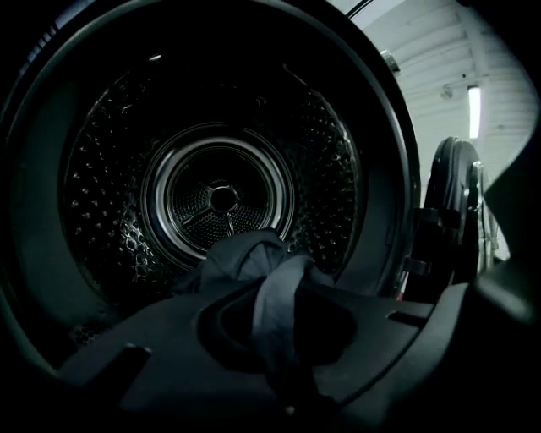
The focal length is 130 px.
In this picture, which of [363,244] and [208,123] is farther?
[208,123]

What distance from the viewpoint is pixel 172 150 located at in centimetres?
35.7

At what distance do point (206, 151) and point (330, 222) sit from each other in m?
0.497

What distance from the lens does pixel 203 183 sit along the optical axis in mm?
441

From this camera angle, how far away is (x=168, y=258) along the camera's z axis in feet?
1.207

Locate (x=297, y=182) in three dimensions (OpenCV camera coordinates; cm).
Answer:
(11.3, -14.0, 51.6)

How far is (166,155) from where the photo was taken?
0.350 metres

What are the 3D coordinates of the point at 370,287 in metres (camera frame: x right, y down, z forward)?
(0.135, 0.097, 0.133)

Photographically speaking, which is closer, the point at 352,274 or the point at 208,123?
the point at 352,274

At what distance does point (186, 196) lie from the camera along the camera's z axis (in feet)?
1.381

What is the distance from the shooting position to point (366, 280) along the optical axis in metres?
0.140

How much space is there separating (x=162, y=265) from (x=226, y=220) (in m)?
0.285

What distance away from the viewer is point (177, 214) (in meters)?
0.412

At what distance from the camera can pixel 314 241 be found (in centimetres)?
39.7

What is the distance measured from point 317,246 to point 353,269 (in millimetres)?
209

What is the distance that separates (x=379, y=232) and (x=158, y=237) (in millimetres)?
590

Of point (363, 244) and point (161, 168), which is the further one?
point (161, 168)

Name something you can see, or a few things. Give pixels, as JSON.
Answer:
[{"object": "dark garment", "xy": [253, 271]}, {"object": "drum", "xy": [111, 195]}]
